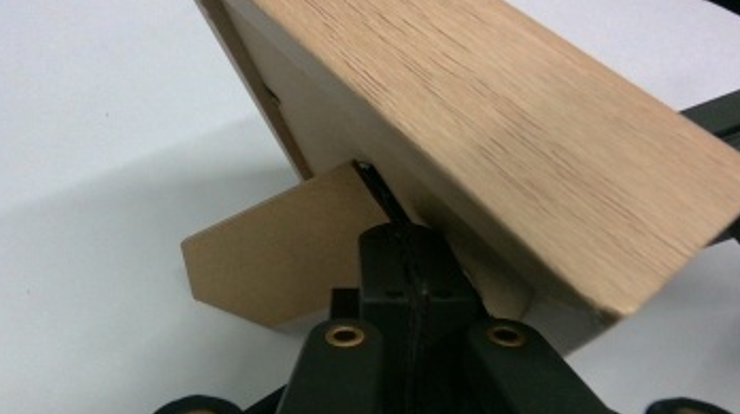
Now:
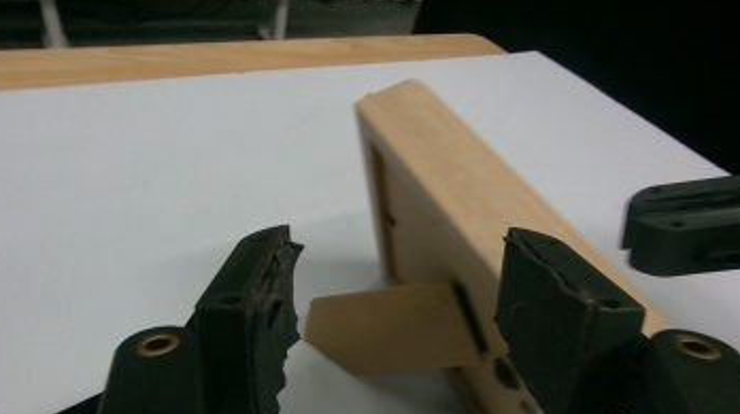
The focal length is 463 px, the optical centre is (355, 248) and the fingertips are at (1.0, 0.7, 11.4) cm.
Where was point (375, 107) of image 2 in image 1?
out of view
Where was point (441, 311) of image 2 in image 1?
[352, 210]
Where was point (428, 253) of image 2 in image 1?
[326, 128]
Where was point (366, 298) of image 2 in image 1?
[247, 221]
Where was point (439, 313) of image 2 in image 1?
[350, 214]
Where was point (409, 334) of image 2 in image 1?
[319, 255]
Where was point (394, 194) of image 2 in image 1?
[262, 60]
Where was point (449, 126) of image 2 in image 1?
out of view
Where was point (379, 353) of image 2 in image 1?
[290, 291]
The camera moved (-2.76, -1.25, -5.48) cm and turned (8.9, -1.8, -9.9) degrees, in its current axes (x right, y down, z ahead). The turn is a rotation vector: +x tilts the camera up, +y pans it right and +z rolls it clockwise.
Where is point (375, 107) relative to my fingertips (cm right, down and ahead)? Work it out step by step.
In image 1: out of view, so can't triangulate
Depth by eye ≈ 16.3 cm
Right of the camera = (x − centre x) × depth / focal length = (375 − 355) × 16.3 / 463 = 0.7 cm
Down from the camera = (y − centre y) × depth / focal length = (107 − 248) × 16.3 / 463 = -5.0 cm
Offset = (right, down, depth) − fingertips = (0.7, -5.0, 16.3) − (1.0, 0.7, 11.4) = (-0.3, -5.7, 4.9) cm
Would closing now pinch that exact spot? no
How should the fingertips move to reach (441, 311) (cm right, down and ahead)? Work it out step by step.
In image 1: (352, 210)
Lens distortion: small
Without the rotation = (352, 210) rotated by (-8.9, 1.8, 9.9) degrees = (367, 283)
Parallax in x = 367 − 441 = -74 px
Pixels from centre = 367 − 355 = 12 px
Depth = (focal length × move right − pixels from centre × move ahead) / parallax = (463 × (-2.76) − 12 × (-5.48)) / (-74) = (-1277.88 − (-65.76)) / (-74) = -1212.12 / (-74) = 16.4 cm
Right of the camera = (x − centre x) × depth / focal length = (441 − 355) × 16.4 / 463 = 3.0 cm
Down from the camera = (y − centre y) × depth / focal length = (311 − 248) × 16.4 / 463 = 2.2 cm
Offset = (right, down, depth) − fingertips = (3.0, 2.2, 16.4) − (1.0, 0.7, 11.4) = (2.0, 1.5, 5.0) cm
Would closing now pinch that exact spot? no
